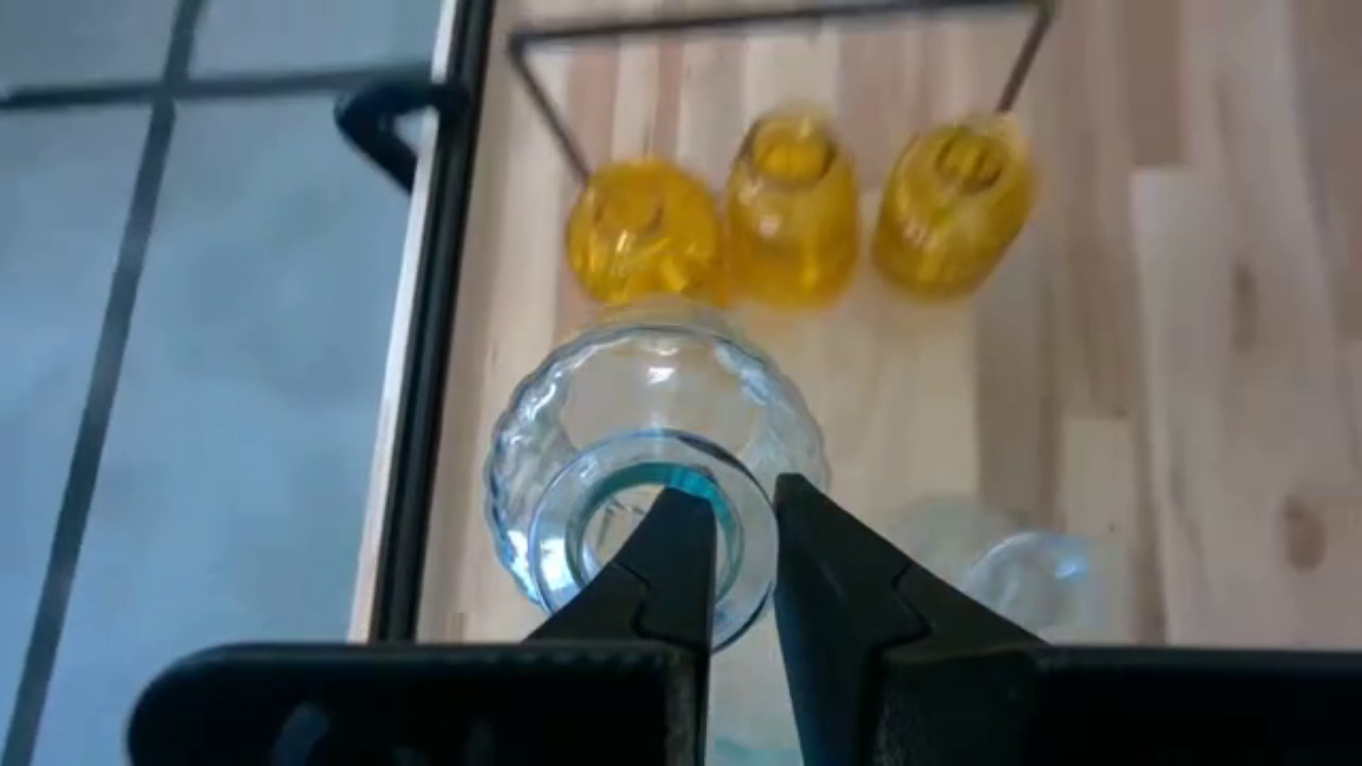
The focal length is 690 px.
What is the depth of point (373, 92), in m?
0.445
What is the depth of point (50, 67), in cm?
180.0
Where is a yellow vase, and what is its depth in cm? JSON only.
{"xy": [958, 201], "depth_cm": 27.3}
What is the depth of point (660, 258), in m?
0.289
